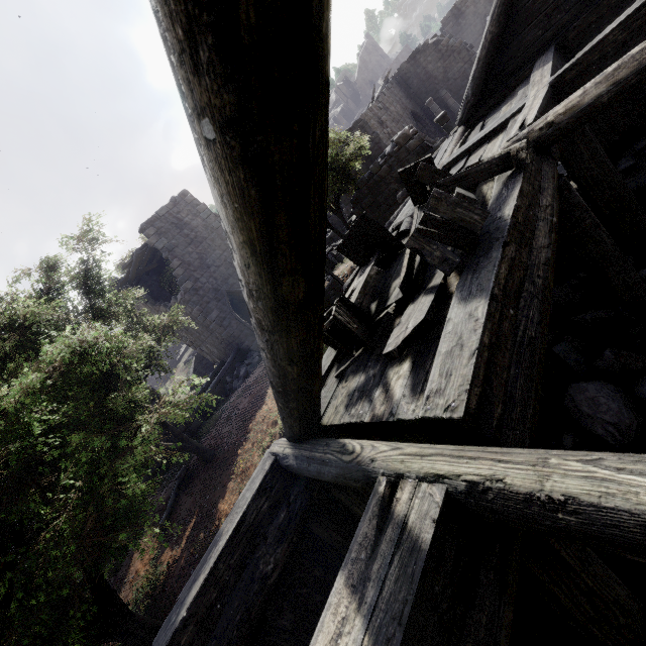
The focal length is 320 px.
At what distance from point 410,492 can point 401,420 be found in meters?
0.75

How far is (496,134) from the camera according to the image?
6.38 m

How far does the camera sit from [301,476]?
3996 mm

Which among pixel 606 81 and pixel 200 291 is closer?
pixel 606 81

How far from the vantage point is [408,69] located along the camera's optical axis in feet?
90.5

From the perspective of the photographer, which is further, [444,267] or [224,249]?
[224,249]

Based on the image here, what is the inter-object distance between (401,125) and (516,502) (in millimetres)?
30041

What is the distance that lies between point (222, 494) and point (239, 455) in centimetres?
112

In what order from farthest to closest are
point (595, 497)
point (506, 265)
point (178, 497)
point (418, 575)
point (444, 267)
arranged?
point (178, 497) → point (444, 267) → point (506, 265) → point (418, 575) → point (595, 497)

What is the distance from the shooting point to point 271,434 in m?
9.46

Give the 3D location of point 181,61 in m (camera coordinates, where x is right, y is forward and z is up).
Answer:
(-0.33, 0.76, 0.61)

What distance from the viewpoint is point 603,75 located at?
3.84 metres

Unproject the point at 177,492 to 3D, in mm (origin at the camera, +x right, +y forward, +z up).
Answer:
(-5048, 11180, -5852)

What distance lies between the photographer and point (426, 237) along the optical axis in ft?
11.0

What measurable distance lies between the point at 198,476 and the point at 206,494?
46.2 inches

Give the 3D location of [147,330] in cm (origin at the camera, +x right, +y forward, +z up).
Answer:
(-634, 1169, -27)

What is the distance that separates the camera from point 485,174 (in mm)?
4074

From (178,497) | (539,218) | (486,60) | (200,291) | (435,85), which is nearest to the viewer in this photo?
(539,218)

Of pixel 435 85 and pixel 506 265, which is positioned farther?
pixel 435 85

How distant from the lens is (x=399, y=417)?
9.20ft

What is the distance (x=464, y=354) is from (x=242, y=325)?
1757 centimetres

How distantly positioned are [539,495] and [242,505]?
3.20 m

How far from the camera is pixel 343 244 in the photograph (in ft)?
20.2
